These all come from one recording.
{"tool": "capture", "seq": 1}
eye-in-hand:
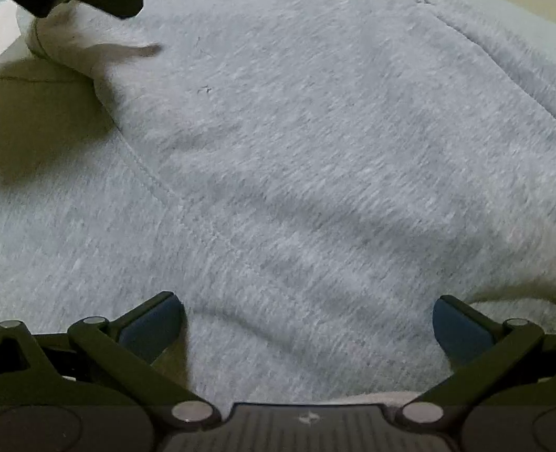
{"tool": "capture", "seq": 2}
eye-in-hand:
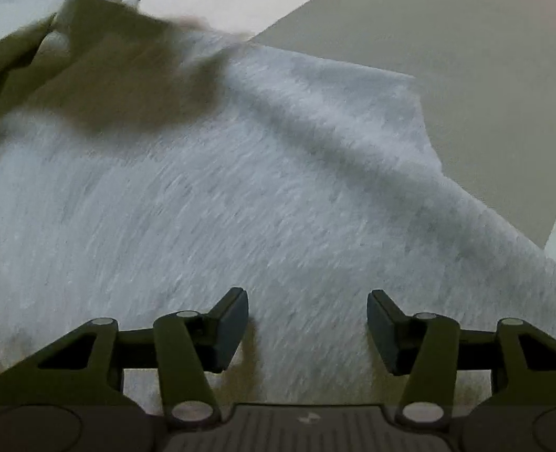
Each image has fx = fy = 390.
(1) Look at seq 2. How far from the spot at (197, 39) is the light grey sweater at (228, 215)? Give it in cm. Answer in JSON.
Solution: {"result_cm": 14.5}
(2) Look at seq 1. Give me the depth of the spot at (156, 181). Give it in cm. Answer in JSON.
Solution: {"result_cm": 14.4}
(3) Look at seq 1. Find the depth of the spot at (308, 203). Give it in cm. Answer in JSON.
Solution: {"result_cm": 13.4}
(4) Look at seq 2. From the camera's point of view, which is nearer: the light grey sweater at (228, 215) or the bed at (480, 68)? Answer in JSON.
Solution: {"result": "light grey sweater"}
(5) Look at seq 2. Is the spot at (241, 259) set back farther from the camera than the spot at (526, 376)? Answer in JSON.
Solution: {"result": true}
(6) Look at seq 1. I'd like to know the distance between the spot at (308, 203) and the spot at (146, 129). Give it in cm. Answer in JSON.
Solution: {"result_cm": 7.3}
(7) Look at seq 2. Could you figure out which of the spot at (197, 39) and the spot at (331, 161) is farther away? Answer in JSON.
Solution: {"result": "spot at (197, 39)"}
